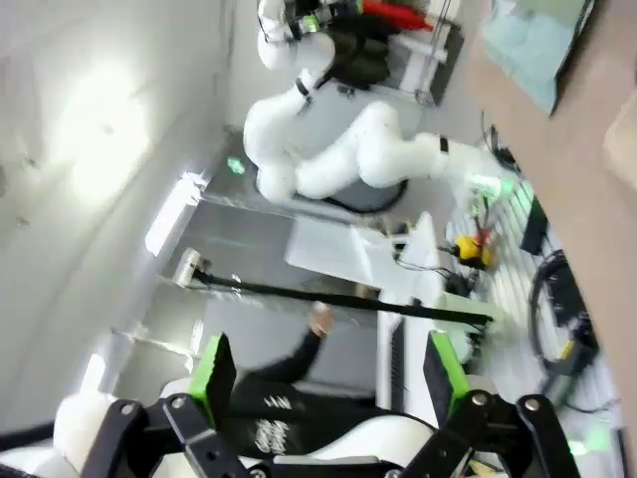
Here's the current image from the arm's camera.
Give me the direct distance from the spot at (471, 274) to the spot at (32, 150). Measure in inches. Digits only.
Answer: 81.4
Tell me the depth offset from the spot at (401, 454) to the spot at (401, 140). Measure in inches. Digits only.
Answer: 20.3
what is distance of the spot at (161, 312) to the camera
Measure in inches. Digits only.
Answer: 121.1
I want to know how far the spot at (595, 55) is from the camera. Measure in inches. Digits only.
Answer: 14.2
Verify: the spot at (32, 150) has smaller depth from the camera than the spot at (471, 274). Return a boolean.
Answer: False
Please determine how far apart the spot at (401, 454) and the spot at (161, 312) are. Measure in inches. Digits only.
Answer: 125.0
